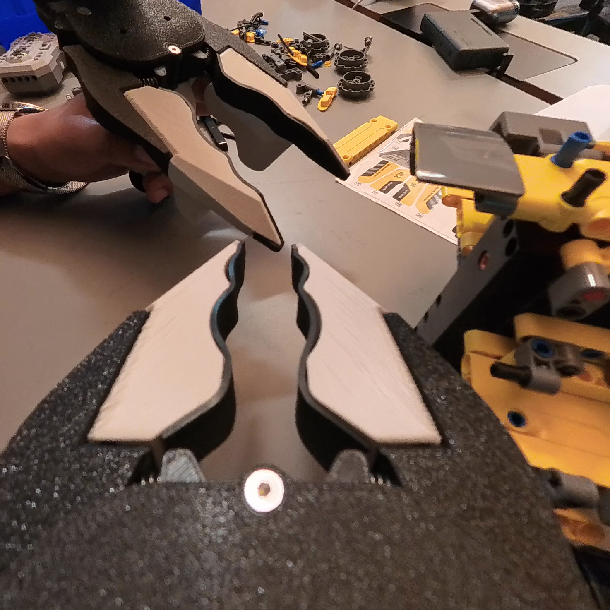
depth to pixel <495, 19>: 448 mm.
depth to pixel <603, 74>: 385 mm.
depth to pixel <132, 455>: 60 mm.
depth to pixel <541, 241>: 102 mm.
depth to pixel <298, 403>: 82 mm.
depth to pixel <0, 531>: 49 mm.
